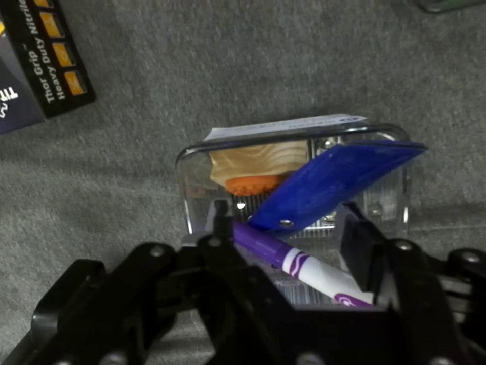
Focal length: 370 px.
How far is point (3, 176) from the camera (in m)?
0.28
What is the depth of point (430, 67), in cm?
21.0
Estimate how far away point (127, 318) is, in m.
0.09
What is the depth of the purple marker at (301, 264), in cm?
19.9
